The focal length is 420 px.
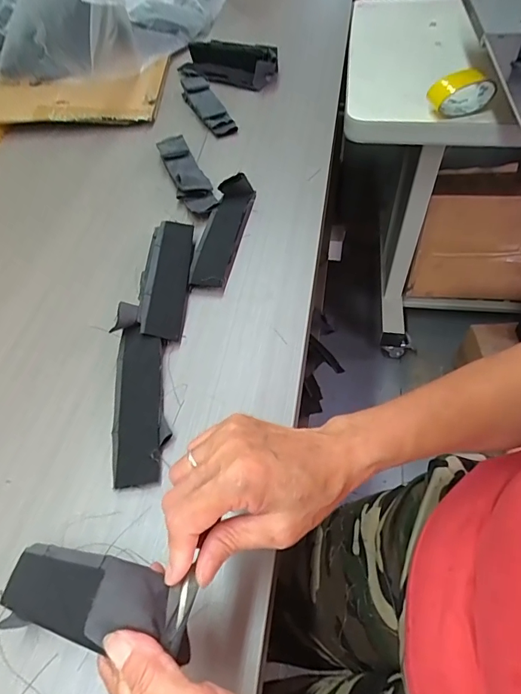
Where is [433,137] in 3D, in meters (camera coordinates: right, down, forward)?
(0.290, -0.351, 0.702)

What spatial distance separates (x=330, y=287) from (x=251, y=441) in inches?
46.86

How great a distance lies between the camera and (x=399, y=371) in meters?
1.220

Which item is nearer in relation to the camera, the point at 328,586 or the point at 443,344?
the point at 328,586

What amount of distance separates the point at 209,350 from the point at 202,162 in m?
0.435

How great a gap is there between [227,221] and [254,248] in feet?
0.181

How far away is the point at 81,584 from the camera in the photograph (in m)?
0.266

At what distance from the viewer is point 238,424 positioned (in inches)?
10.54

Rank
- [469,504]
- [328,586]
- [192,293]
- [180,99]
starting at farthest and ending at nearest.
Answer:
[180,99]
[192,293]
[328,586]
[469,504]

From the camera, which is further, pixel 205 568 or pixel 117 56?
pixel 117 56

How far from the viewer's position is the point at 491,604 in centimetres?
26.6

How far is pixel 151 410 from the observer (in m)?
0.409

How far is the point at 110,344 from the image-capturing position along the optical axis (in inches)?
18.23

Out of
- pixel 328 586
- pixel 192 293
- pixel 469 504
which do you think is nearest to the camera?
pixel 469 504

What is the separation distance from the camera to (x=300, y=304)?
1.598 ft

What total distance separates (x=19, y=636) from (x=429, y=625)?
286mm

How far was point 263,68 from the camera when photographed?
2.599 feet

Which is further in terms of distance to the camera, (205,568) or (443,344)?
(443,344)

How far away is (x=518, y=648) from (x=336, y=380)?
0.793 m

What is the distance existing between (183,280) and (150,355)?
0.114 m

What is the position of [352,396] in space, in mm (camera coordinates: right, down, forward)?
(227, 121, 1031)

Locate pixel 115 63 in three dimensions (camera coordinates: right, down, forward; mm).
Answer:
(-275, -540, 797)

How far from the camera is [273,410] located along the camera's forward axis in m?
0.416
